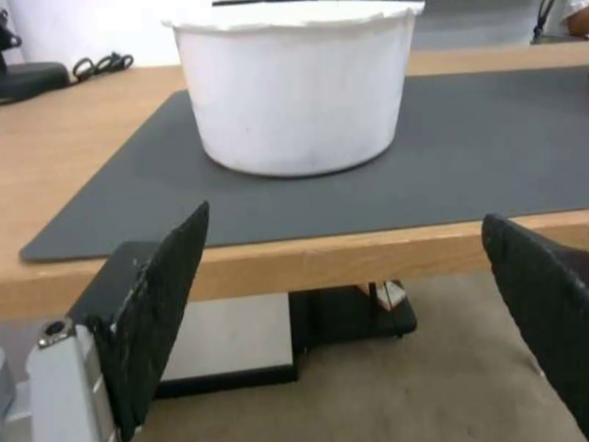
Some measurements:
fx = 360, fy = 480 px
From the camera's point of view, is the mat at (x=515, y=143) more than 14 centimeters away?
Yes
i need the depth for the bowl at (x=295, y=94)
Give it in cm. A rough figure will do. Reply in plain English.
The camera is 26 centimeters from the bowl at (x=295, y=94).
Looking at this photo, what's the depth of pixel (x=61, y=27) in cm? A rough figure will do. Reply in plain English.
78 centimeters or so.
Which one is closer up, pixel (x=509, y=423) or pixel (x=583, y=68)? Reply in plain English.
It's pixel (x=583, y=68).
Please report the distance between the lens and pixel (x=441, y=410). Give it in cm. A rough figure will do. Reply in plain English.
Somewhere near 103 centimeters.
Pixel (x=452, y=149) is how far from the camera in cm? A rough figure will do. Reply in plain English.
That's 33 centimeters.
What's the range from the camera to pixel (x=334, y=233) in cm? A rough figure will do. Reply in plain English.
About 24 centimeters.
